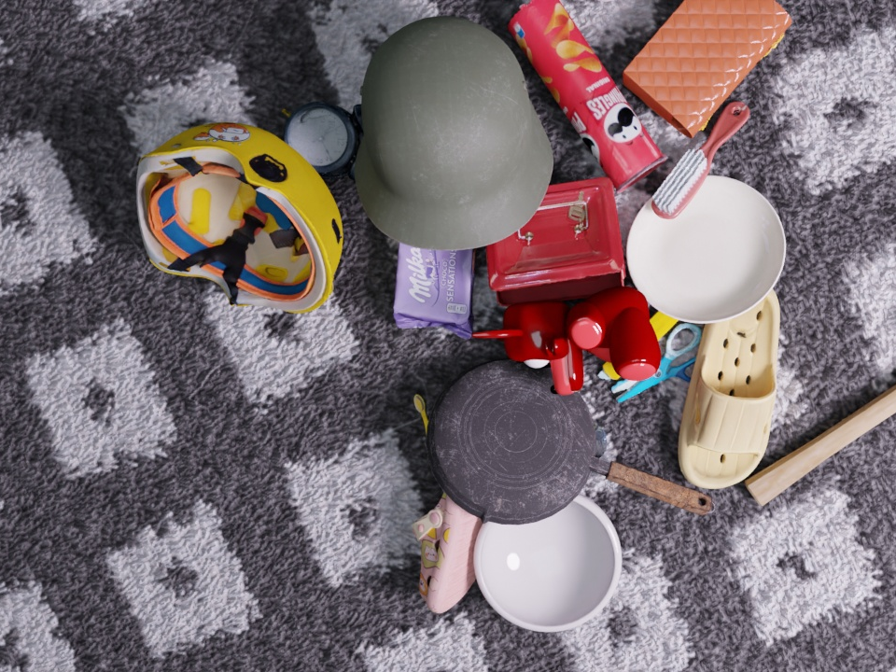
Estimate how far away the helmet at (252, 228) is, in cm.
96.8
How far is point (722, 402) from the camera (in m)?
0.97
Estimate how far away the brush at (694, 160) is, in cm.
100.1
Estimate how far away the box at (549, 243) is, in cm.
100.6
